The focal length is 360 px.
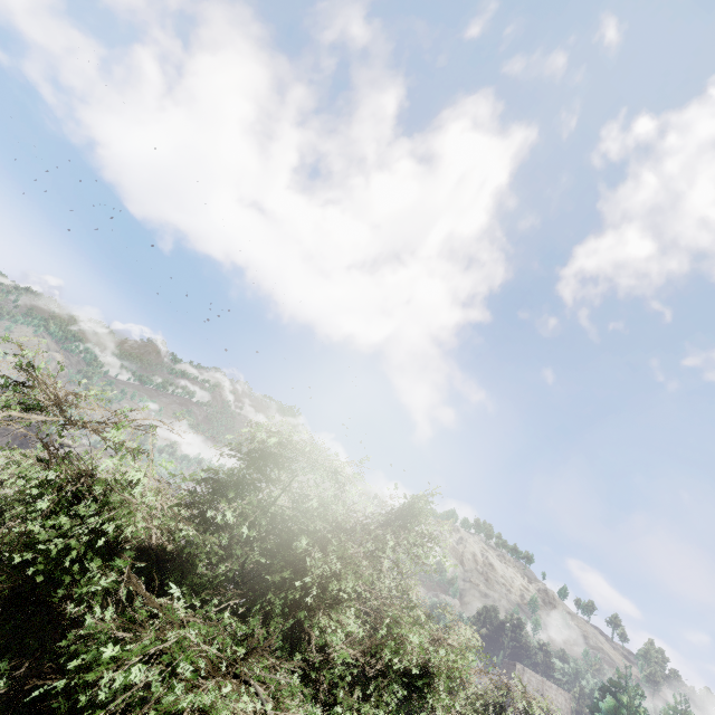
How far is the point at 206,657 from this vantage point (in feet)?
9.33

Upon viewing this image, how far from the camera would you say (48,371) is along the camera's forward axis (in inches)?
145

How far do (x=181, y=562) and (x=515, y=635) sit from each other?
87.8m

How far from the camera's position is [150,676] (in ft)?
8.59

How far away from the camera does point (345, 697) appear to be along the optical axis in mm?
3961

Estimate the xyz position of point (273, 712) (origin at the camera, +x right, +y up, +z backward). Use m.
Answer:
(-0.64, -2.69, -2.71)

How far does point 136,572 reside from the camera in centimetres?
528

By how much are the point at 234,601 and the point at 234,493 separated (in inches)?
49.9

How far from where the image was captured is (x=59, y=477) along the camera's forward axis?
328 cm

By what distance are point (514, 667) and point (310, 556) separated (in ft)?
168

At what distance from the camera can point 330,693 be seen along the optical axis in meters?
4.43

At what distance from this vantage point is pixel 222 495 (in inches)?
162

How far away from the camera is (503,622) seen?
7050 centimetres

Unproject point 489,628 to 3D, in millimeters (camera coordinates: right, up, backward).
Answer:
(26176, -53568, -70688)

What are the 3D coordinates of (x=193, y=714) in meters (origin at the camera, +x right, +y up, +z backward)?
(-1.05, -2.28, -2.29)

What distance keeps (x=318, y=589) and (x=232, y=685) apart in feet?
4.51

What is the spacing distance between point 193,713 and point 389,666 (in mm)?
3061

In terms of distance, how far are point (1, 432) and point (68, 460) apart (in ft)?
110
